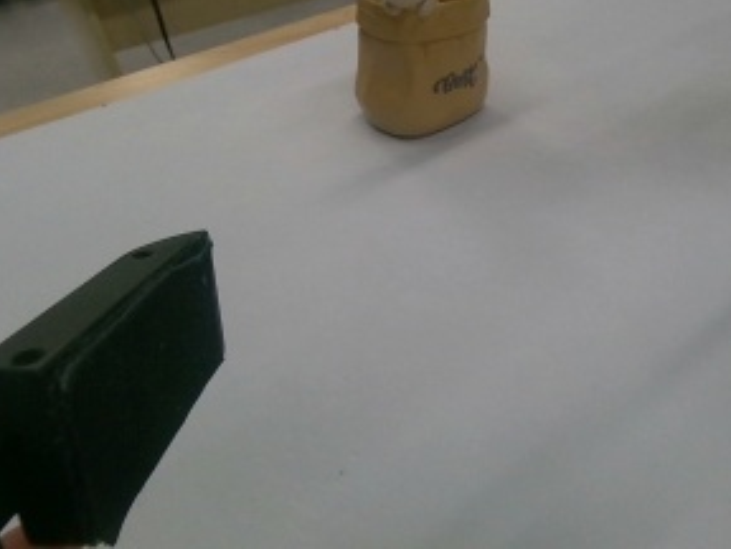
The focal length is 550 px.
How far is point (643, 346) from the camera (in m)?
0.21
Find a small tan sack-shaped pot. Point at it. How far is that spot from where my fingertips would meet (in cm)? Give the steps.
Where the fingertips would meet: at (483, 253), depth ≈ 11.2 cm
Small tan sack-shaped pot: at (425, 72), depth ≈ 31.1 cm
Ahead = object depth − fingertip depth = 31.1 − 11.2 = 19.9 cm
Right of the fingertips ≈ -1.5 cm
Down from the fingertips ≈ -9.9 cm
Straight-line distance = √(ahead² + right² + down²) = √(19.9² + (-1.5)² + (-9.9)²) = 22.3 cm
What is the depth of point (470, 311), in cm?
23.4
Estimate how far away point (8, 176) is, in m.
0.33
